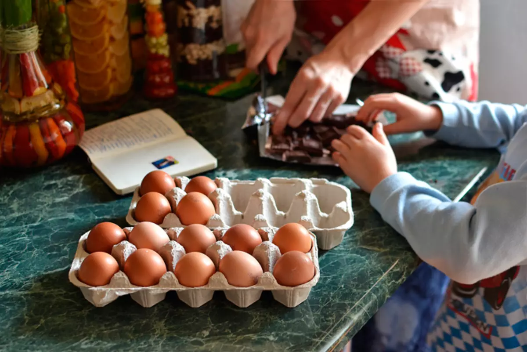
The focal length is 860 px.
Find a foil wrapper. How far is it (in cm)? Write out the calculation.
Pixel: (265, 135)
Edge pixels: (243, 126), (385, 123)
Size in pixels = sqrt((385 - 243)^2 + (126 - 123)^2) = 142 px
True size ≈ 18.1 cm
Distance = focal length * true size / size in pixels = 860 * 18.1 / 142 = 109.6 cm
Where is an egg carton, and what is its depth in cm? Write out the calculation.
Pixel: (203, 292)
Edge pixels: (68, 275), (319, 273)
Size in pixels = sqrt((319 - 68)^2 + (275 - 273)^2) = 251 px
True size ≈ 23.9 cm
Distance = focal length * true size / size in pixels = 860 * 23.9 / 251 = 81.9 cm
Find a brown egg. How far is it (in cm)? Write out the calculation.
Pixel: (240, 269)
Edge pixels: (220, 260), (259, 277)
Size in pixels = sqrt((259 - 220)^2 + (277 - 260)^2) = 43 px
True size ≈ 4.0 cm
Distance = focal length * true size / size in pixels = 860 * 4.0 / 43 = 80.0 cm
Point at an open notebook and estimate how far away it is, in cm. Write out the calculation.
Pixel: (144, 150)
Edge pixels: (81, 147), (216, 159)
Size in pixels = sqrt((216 - 81)^2 + (159 - 147)^2) = 136 px
True size ≈ 16.8 cm
Distance = focal length * true size / size in pixels = 860 * 16.8 / 136 = 106.2 cm
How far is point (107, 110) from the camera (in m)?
1.171
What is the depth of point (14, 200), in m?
0.977
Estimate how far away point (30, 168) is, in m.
1.034
